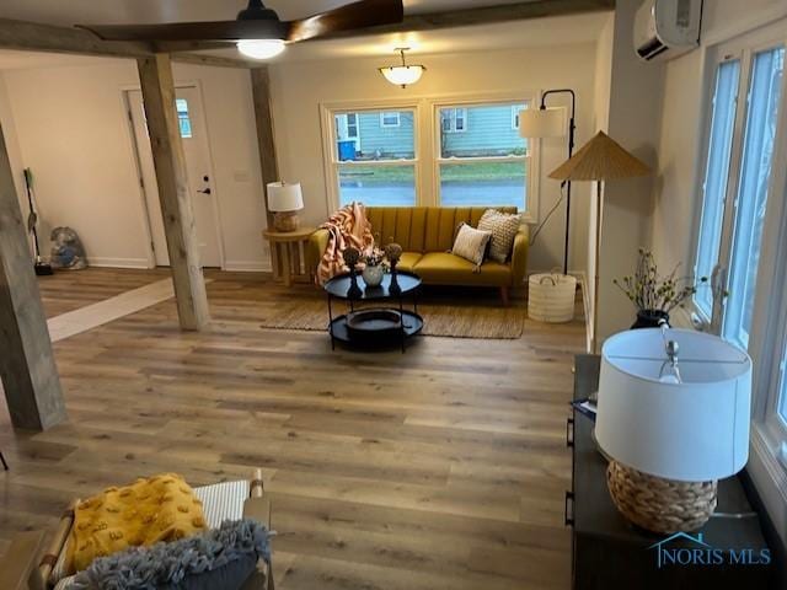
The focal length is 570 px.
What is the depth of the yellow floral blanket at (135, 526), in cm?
162.4
